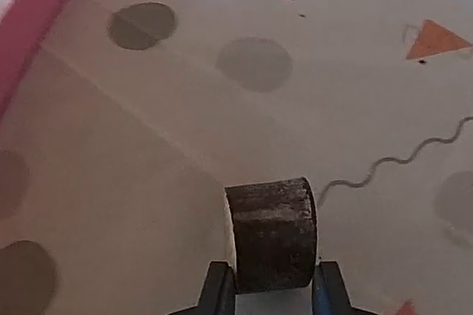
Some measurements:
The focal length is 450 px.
### What's the dark stubby cylinder chunk's width? Measure in inches. Digits only.
0.9

### Camera-wise, the patterned tablecloth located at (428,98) or the dark stubby cylinder chunk, which is closer?
dark stubby cylinder chunk

